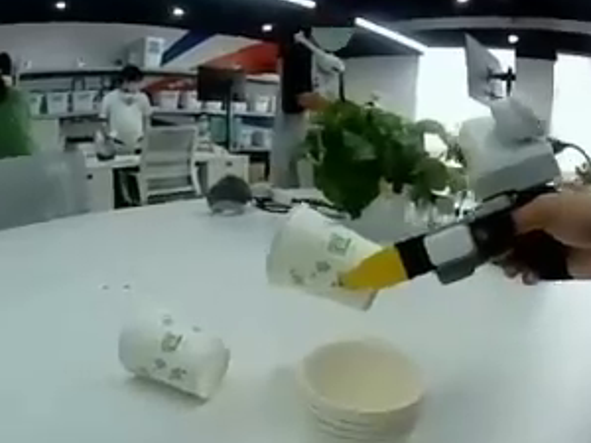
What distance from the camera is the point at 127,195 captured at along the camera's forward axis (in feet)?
9.702

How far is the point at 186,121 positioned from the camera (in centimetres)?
516.3

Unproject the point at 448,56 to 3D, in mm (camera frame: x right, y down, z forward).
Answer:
(2162, -2477, 5470)

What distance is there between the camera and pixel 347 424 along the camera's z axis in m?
0.191

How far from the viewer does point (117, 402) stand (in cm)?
32.5

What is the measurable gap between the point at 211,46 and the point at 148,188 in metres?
3.509

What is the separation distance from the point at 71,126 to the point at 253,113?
7.885 feet

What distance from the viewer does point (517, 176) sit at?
10.69 inches

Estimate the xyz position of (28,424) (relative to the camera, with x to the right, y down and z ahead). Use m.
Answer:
(-0.237, 0.165, 0.277)

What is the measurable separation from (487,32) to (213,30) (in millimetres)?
3774

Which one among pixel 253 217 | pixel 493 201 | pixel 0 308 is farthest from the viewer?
pixel 253 217

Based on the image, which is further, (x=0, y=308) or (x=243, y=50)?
(x=243, y=50)

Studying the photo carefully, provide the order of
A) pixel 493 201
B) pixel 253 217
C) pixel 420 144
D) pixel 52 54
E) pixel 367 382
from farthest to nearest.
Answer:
pixel 52 54 > pixel 253 217 > pixel 420 144 > pixel 493 201 > pixel 367 382

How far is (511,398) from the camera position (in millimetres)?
349

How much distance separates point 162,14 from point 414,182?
5269 mm

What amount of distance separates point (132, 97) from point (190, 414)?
3974 millimetres

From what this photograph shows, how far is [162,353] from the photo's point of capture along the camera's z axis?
13.07 inches

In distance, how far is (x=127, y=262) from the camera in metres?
0.702

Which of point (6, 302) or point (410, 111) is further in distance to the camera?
point (410, 111)

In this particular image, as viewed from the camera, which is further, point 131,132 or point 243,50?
point 243,50

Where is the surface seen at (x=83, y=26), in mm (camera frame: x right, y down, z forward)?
(-2580, -2492, 4273)

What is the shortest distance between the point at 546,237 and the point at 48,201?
1.129 metres

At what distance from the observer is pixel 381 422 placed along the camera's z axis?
0.188 meters
